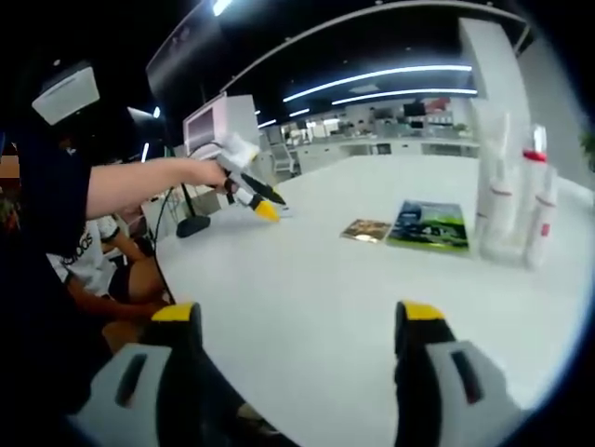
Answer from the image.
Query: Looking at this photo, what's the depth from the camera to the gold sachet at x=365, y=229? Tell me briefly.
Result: Roughly 289 millimeters.
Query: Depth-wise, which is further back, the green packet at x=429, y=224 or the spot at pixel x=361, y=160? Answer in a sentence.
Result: The spot at pixel x=361, y=160 sits farther back.
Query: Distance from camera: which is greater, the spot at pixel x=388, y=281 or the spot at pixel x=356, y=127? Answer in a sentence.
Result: I'd go with the spot at pixel x=356, y=127.
